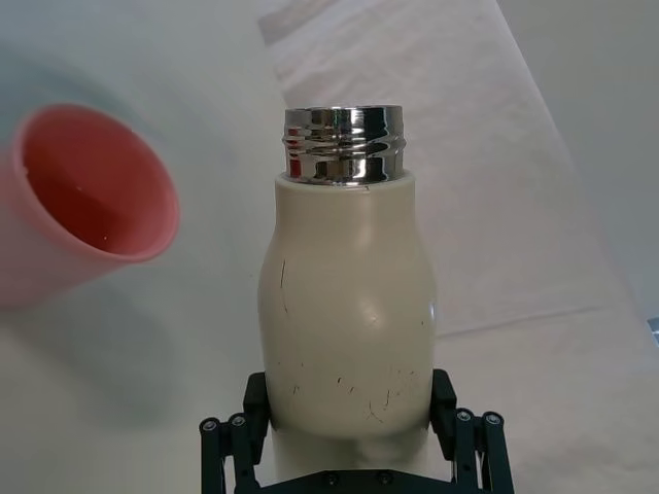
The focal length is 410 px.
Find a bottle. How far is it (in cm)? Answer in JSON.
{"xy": [346, 285], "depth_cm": 12.9}
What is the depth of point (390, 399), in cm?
14.3
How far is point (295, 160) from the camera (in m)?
0.13
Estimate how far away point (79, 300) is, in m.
0.22
